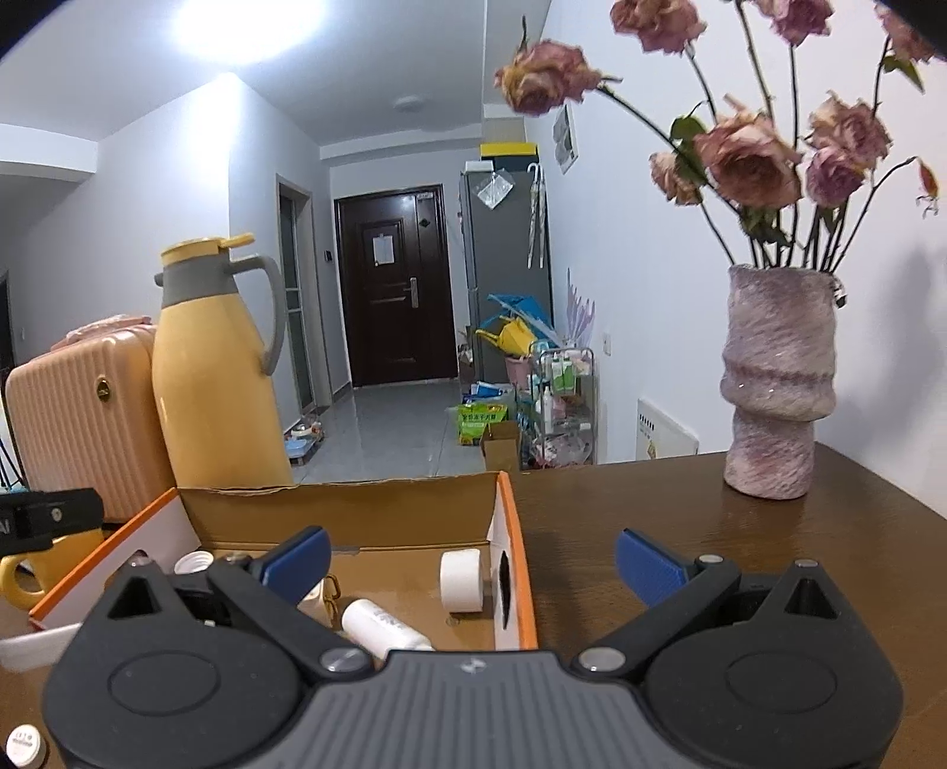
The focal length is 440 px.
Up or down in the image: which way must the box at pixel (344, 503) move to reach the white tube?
down
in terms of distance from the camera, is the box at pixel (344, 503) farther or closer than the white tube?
farther
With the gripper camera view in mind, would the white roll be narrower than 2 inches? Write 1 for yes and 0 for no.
1
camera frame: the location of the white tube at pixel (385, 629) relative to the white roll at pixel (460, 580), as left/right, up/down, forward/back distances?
1.8 inches left; 0.9 inches down; 1.3 inches back
